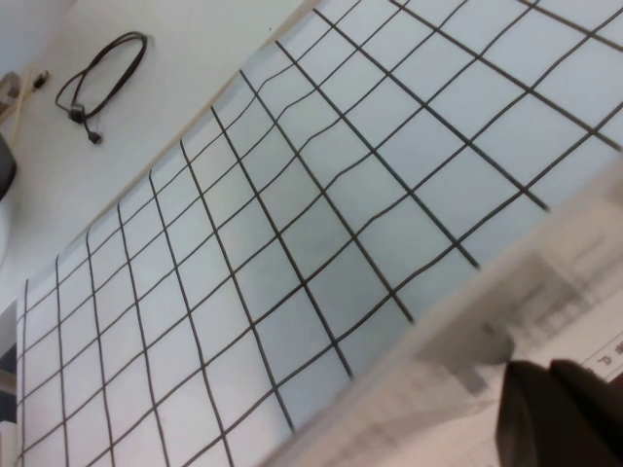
From where the camera sits, does pixel (239,319) lie nearer than pixel (126,132)?
yes
How much distance separates the camera from pixel (116,298)?
46.8 centimeters
How far back from the lens is pixel (128,372)?
41.3 centimeters
